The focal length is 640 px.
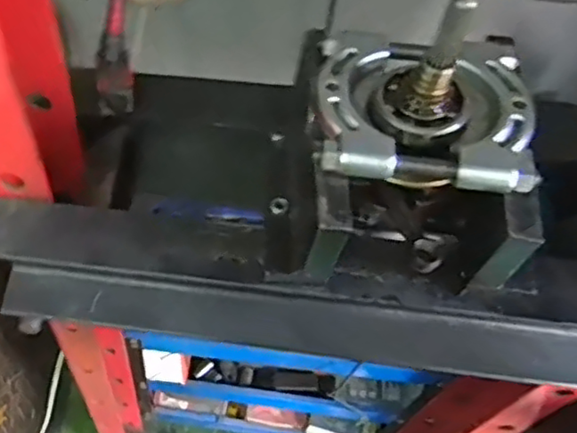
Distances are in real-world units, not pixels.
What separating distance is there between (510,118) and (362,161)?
0.341ft

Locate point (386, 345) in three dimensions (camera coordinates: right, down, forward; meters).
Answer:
(0.079, 0.113, 0.588)

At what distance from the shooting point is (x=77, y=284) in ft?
1.800

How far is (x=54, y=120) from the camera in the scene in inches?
21.16

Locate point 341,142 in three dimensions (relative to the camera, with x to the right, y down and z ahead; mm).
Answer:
(30, -46, 430)

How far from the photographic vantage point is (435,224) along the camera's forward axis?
518 millimetres

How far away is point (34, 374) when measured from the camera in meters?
1.094

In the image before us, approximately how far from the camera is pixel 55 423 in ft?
4.447

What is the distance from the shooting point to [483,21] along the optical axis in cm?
88.9

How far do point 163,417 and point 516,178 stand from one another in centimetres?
112.8

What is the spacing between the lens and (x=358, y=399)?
3.875 ft

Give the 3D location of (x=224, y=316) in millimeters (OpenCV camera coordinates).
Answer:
(-61, 91, 581)

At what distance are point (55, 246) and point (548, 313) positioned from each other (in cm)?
36.1

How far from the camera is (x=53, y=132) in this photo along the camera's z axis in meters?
0.545

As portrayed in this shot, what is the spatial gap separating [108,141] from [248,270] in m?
0.185

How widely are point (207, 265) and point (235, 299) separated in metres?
0.112

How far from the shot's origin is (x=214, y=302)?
22.69 inches
